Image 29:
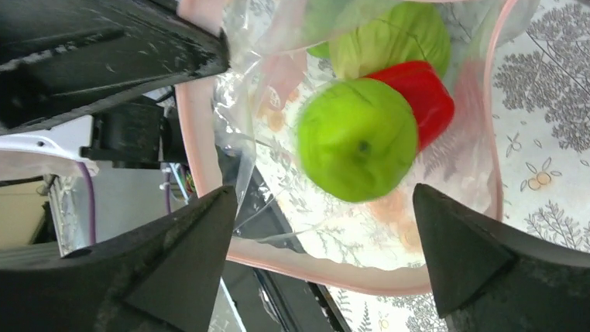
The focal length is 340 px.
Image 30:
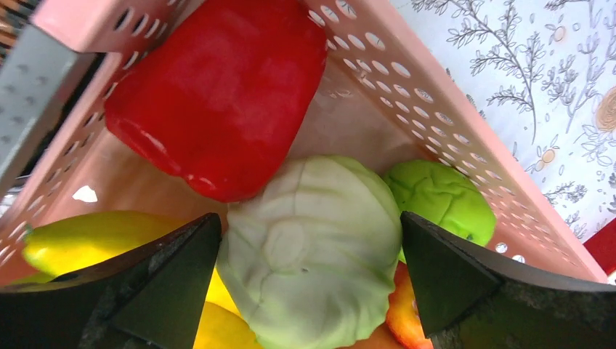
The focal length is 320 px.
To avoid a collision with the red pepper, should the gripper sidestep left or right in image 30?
right
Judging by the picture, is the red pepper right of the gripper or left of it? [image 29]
right
